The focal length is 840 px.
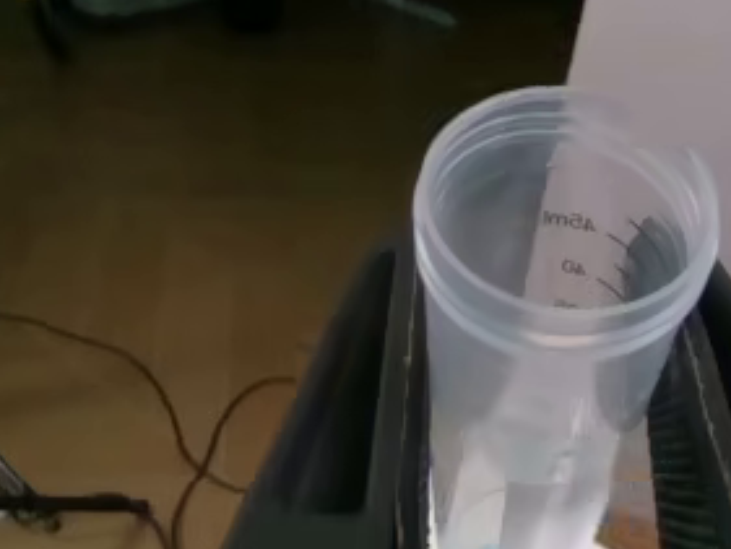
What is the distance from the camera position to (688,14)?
91.3 cm

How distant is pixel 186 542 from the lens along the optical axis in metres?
1.39

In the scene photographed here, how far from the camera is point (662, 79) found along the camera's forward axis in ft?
3.16

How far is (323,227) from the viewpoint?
2119 millimetres

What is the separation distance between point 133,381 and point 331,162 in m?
0.94

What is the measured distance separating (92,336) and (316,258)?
53.0 cm

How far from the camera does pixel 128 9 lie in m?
3.17

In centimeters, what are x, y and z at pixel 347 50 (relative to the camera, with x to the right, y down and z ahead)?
(-5.3, -78.6, 298.2)

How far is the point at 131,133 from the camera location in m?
2.43

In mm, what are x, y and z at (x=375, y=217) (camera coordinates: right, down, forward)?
(35, -146, 2166)

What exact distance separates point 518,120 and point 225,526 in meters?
1.40

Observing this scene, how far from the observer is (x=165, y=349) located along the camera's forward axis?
1745 millimetres

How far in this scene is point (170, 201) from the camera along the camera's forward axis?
2167 millimetres

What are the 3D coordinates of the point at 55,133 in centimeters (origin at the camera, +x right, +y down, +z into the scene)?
(-84.0, -38.6, 240.6)

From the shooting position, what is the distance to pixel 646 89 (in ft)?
3.21
